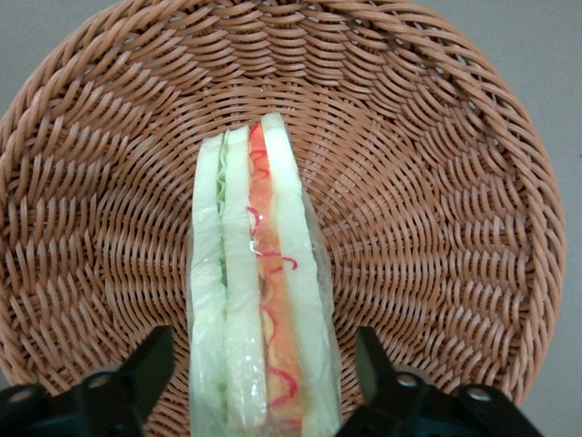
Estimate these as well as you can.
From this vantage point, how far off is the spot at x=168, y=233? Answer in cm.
About 21.5 cm from the camera.
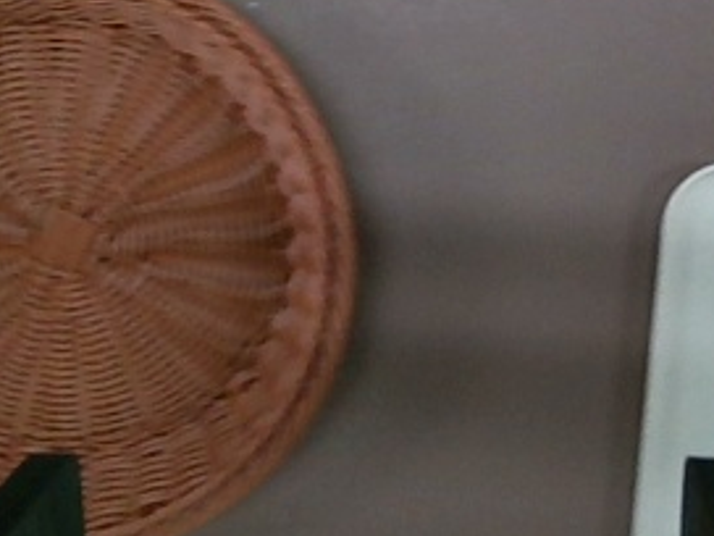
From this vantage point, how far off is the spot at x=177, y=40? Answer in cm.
About 49.1 cm from the camera.
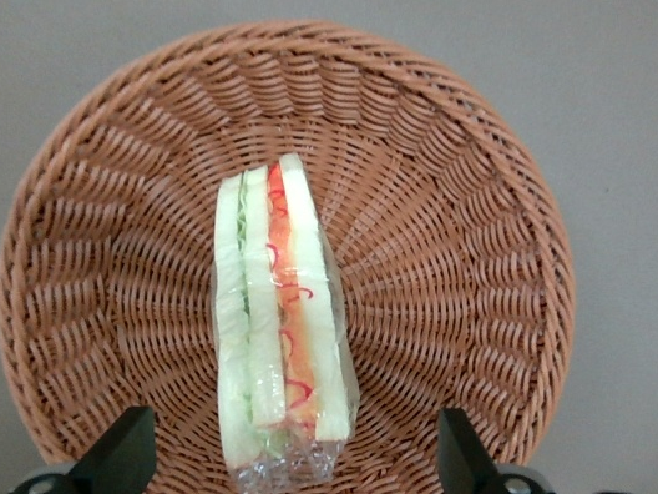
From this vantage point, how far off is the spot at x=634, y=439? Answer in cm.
About 30.7 cm from the camera.
